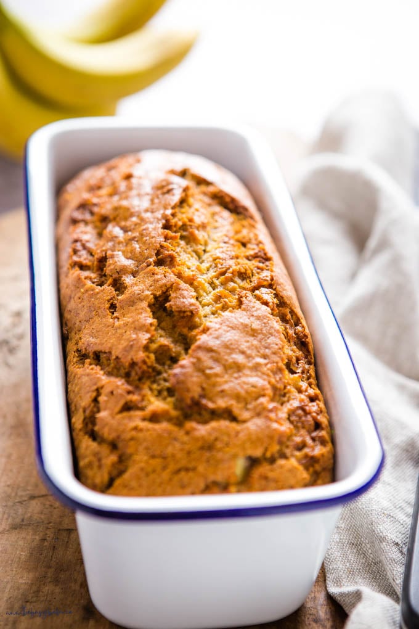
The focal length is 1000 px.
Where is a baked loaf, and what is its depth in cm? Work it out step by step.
Position in the image: (182, 337)
Endpoints: (122, 155), (235, 490)
Size in the image = sqrt((235 - 122)^2 + (490 - 155)^2) = 354 px
Real size: about 16.4 cm
Depth = focal length * real size / size in the image = 1000 * 16.4 / 354 = 46.3 cm
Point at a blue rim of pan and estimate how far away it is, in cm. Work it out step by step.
Position in the image: (177, 512)
Endpoints: (34, 372), (341, 505)
Size in the image = sqrt((341 - 34)^2 + (505 - 372)^2) = 335 px
Real size: about 12.9 cm
Depth = focal length * real size / size in the image = 1000 * 12.9 / 335 = 38.5 cm
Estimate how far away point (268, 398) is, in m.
0.437
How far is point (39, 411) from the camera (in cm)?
42.2
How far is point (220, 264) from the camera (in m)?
0.503
